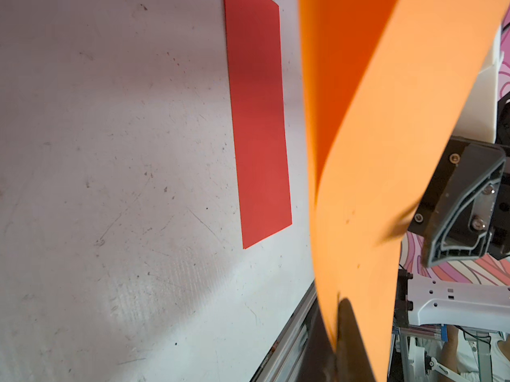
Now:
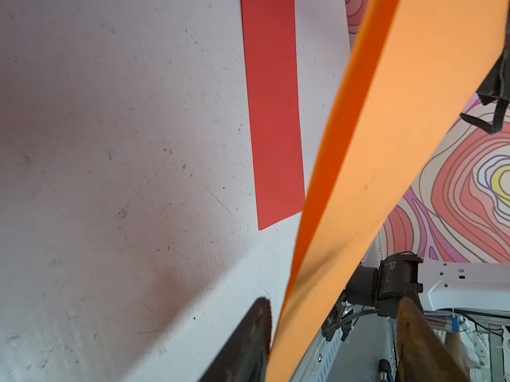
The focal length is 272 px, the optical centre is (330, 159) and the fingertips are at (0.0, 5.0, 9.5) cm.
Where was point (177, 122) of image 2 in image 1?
[158, 145]
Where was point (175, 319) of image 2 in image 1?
[155, 346]
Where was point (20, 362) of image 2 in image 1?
out of view
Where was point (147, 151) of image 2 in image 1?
[126, 176]
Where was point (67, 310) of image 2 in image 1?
[40, 345]
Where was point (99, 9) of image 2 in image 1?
[77, 37]
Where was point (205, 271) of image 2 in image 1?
[188, 295]
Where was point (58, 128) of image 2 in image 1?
[33, 159]
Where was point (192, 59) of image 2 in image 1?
[174, 81]
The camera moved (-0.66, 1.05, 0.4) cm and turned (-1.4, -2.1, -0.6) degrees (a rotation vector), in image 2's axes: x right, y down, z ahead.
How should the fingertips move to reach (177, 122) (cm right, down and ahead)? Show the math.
Match in image 1: (158, 145)
Lens distortion: small, but non-square pixels can throw off triangulation
Depth ≈ 21.7 cm
Right of the camera ≈ -12.3 cm
Down from the camera ≈ -2.8 cm
From the fingertips = (right, down, depth) − fingertips = (-12.3, -2.8, 21.7) − (0.0, 5.0, 9.5) = (-12.3, -7.8, 12.2) cm
If I closed now, would that point be between the fingertips? no
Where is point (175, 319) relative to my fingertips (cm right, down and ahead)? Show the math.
Match in image 1: (155, 346)
Lens distortion: small, but non-square pixels can throw off triangulation
Depth ≈ 20.7 cm
Right of the camera ≈ -11.9 cm
Down from the camera ≈ 11.4 cm
From the fingertips = (right, down, depth) − fingertips = (-11.9, 11.4, 20.7) − (0.0, 5.0, 9.5) = (-11.9, 6.4, 11.2) cm
If I closed now, would that point be between the fingertips? no
